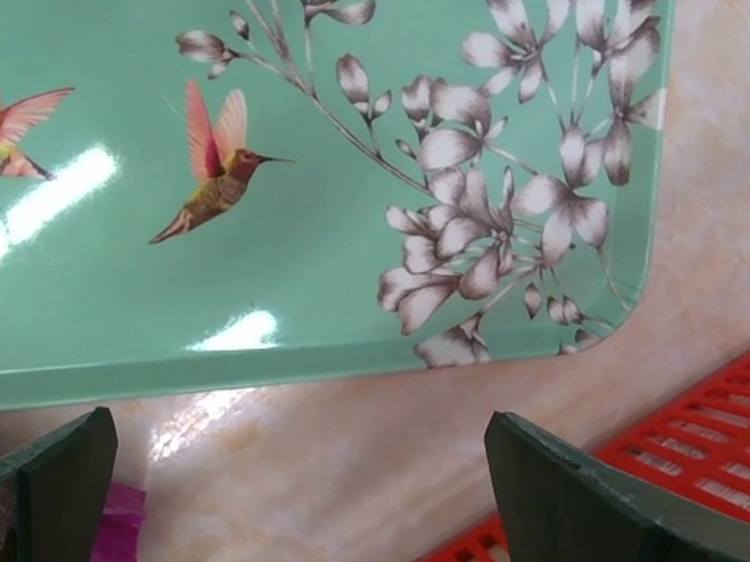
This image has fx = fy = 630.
Which direction should the gripper move sideways to line up with the tray at pixel 460,105? Right
If the gripper travels 8 cm the way it's pointing, do its fingertips pass the point level with the tray at pixel 460,105? Nope
